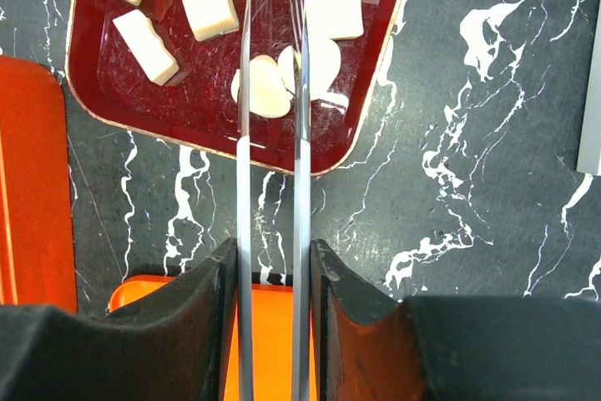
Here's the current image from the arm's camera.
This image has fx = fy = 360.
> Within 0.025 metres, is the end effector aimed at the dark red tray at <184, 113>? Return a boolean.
False
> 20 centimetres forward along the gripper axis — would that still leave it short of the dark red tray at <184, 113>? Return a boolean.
False
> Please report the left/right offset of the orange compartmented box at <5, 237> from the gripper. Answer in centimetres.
14.2 centimetres left or so.
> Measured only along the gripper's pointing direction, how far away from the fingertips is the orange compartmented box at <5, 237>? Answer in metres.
It's 0.026 metres.
